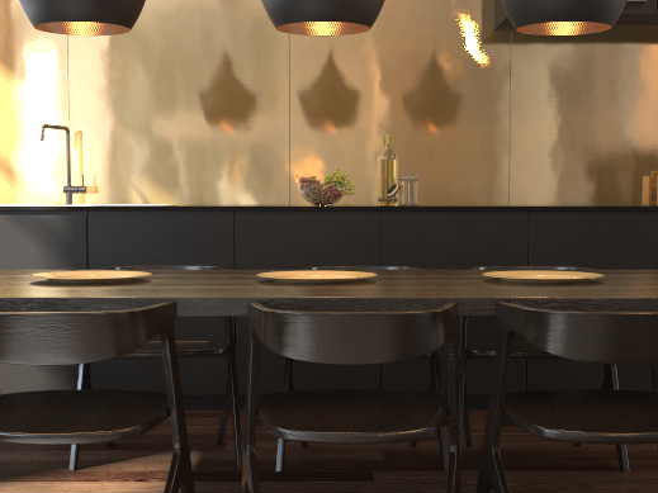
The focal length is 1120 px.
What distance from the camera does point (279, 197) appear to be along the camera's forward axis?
18.0ft

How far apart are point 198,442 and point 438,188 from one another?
1931 mm

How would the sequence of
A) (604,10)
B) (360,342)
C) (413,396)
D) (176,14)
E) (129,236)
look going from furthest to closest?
(176,14), (129,236), (604,10), (413,396), (360,342)

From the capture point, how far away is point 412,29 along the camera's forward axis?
5.45 m

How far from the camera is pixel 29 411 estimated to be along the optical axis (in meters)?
2.74

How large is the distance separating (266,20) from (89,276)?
2.38 metres

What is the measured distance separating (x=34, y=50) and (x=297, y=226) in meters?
1.69

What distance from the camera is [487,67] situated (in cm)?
546

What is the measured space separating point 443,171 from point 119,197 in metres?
1.58

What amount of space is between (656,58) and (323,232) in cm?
193

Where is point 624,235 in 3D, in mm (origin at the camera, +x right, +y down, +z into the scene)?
(1262, -48, 4789)

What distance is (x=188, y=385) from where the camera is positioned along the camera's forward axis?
4.82m

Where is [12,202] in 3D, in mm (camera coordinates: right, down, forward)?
(-1550, -216, 5501)

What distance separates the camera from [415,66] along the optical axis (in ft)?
17.9

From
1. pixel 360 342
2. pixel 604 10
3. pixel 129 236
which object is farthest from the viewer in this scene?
pixel 129 236

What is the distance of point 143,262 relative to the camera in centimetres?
480

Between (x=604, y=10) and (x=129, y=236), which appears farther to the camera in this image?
(x=129, y=236)

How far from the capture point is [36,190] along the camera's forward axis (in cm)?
550

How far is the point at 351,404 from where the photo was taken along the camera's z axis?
2799 mm

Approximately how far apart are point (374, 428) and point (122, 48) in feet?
11.1

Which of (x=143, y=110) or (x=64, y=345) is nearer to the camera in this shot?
(x=64, y=345)

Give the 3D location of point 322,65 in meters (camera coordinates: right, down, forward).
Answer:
(-0.03, -0.88, 5.47)

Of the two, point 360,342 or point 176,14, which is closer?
point 360,342
